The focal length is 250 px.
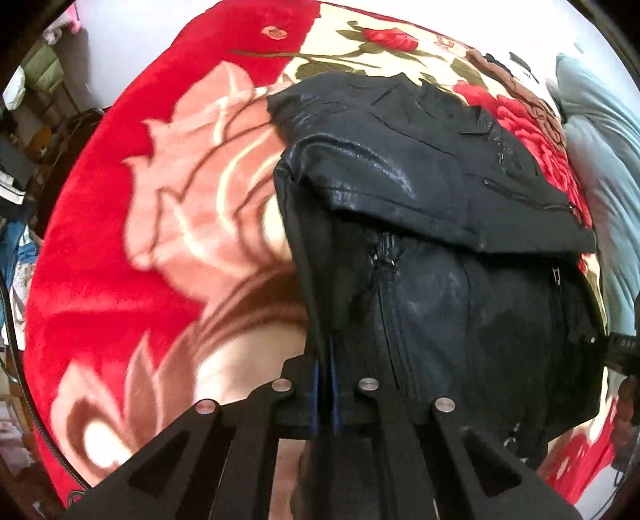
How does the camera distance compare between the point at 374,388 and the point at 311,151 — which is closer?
the point at 374,388

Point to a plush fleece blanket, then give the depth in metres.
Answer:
(132, 224), 0.177 metres

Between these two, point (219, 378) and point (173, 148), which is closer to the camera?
point (219, 378)

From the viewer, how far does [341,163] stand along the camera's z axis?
16.1 centimetres

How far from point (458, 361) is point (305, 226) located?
0.15 m

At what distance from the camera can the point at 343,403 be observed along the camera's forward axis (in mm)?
71

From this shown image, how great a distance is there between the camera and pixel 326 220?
0.509 ft

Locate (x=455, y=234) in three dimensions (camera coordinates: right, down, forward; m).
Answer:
(0.114, -0.031, 0.184)

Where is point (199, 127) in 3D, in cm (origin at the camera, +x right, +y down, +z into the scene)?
(-13.1, -15.8, 21.2)

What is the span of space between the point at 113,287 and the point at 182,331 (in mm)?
83

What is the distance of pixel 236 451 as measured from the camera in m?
0.05

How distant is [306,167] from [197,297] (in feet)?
0.41

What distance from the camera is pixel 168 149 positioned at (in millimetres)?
201

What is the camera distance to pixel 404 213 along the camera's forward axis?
0.17 meters

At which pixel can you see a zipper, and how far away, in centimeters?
(386, 288), 18.2 centimeters

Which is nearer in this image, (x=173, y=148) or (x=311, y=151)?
(x=311, y=151)

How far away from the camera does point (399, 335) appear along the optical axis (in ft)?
0.56

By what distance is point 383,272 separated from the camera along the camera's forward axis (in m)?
0.19

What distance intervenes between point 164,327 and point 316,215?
0.14 metres
